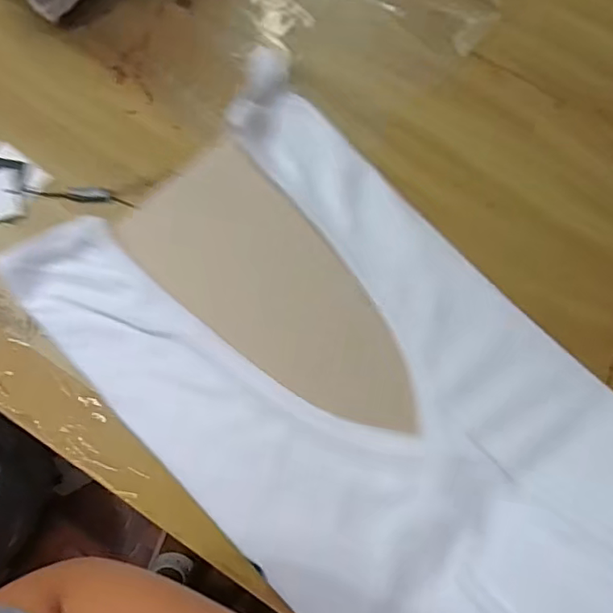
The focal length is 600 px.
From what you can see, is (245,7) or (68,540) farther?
(68,540)

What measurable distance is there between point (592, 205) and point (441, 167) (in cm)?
11.2

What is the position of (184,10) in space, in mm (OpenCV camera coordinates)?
(-103, -234, 516)

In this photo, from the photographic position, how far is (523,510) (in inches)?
15.05

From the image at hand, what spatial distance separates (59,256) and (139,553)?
3.089 feet

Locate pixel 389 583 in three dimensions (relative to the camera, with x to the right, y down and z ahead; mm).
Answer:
(53, 179, 370)

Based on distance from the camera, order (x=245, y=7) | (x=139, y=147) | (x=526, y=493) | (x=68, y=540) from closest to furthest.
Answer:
1. (x=526, y=493)
2. (x=139, y=147)
3. (x=245, y=7)
4. (x=68, y=540)

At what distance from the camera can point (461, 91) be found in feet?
1.701

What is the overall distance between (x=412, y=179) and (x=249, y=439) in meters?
0.247

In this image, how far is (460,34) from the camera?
53.1 cm

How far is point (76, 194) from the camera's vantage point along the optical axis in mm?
448

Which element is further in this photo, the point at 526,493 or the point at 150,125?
the point at 150,125

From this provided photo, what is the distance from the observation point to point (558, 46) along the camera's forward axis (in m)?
0.530

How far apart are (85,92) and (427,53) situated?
271mm

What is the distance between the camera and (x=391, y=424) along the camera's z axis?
0.409 meters

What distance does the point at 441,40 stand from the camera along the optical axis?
0.530 meters

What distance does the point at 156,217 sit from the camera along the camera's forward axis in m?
0.435

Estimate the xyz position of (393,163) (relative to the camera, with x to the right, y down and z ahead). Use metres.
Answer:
(0.064, -0.108, 0.508)

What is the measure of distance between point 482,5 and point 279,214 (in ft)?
0.797

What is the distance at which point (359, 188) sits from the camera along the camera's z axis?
1.526 feet

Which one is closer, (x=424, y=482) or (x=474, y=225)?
(x=424, y=482)

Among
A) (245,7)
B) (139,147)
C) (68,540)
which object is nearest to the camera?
(139,147)

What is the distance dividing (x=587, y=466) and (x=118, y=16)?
481mm
